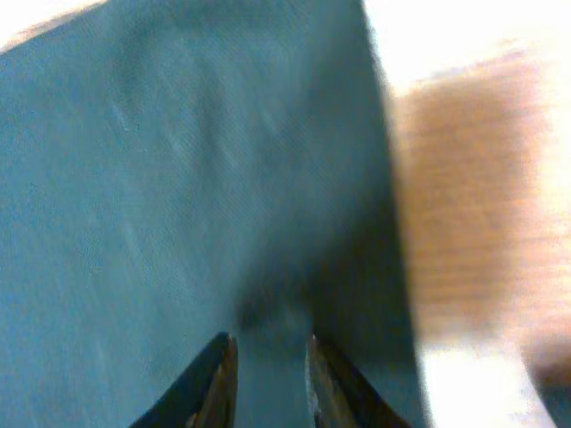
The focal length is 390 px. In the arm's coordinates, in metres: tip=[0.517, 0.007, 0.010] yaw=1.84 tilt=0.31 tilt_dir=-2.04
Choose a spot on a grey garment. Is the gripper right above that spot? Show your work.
Grey garment: at (143, 194)
Where the gripper would land: (279, 330)
Gap right in the image: about -0.039 m
Gap up in the image: about 0.036 m
Image right, in the arm's axes = (cos(yaw), sin(yaw)) = (cos(1.84), sin(1.84)) = (-0.266, 0.964)
Image up, in the arm's axes = (-sin(yaw), cos(yaw)) = (-0.964, -0.266)
Move = gap right * image right + gap up * image up = -0.039 * (-0.266, 0.964) + 0.036 * (-0.964, -0.266) = (-0.024, -0.047) m
New position = tip + move = (0.517, 0.007) + (-0.024, -0.047) = (0.493, -0.040) m
Length of the move = sqrt((-0.024)^2 + (-0.047)^2) = 0.053 m
Lined up (within 0.02 m)? 0.053 >= 0.02, so no
